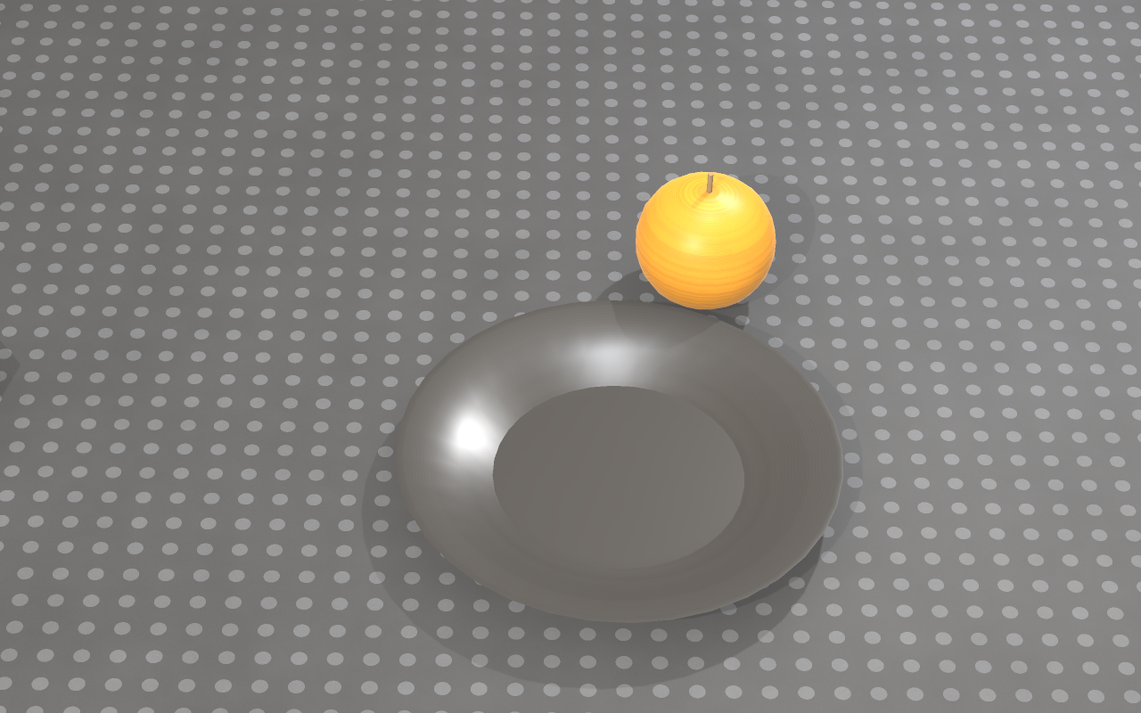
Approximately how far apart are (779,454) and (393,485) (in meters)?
0.163

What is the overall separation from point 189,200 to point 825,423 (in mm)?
328

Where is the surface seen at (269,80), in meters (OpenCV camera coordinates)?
(-0.149, -0.137, 1.278)

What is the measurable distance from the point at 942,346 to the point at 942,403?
0.036 m

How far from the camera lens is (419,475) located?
41.88 inches

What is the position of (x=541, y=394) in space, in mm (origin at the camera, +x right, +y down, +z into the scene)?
(-13, 16, 1114)

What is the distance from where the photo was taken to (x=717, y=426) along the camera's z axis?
110.5 centimetres

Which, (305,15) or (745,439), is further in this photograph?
(305,15)

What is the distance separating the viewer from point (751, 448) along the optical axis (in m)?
1.092

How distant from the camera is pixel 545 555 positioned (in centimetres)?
104.7

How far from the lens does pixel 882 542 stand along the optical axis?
41.88 inches

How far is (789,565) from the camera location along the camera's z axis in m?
1.030

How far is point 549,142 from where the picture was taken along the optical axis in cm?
124.8

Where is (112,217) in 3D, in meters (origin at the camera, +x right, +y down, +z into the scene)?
(-0.214, -0.065, 1.200)

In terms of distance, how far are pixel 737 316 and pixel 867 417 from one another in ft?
0.271

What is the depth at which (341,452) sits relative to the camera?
1.094 meters

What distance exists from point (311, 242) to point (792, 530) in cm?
28.3

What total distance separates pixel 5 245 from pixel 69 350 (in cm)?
8.0

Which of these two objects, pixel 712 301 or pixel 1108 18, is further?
pixel 1108 18

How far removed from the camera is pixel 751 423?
110.0cm
